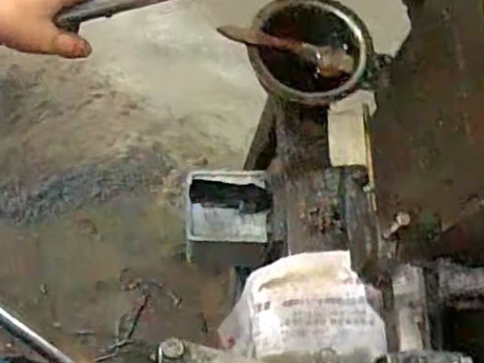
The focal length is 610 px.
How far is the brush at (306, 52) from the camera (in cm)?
65.9
